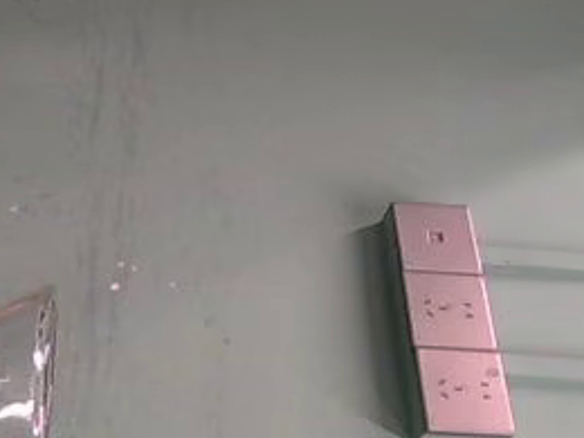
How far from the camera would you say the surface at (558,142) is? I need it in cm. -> 113.0
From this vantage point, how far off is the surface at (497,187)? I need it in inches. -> 41.9
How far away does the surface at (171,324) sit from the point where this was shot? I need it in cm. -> 85.7
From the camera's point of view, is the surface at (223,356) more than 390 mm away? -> yes
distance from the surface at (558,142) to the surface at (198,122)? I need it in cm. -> 44.0
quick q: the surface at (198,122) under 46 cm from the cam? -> no
